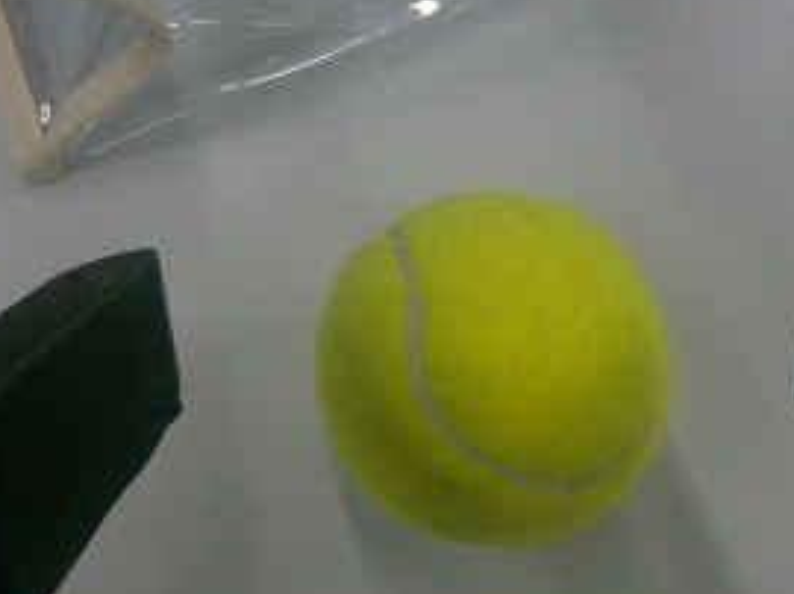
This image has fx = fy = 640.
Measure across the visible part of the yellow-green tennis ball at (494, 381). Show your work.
Real size ≈ 5.8 cm
Edges: (494, 192), (494, 542)
Size in the image = 542 − 192 = 350 px
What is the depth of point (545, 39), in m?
0.189
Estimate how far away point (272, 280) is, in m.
0.170
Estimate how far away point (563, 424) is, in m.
0.095
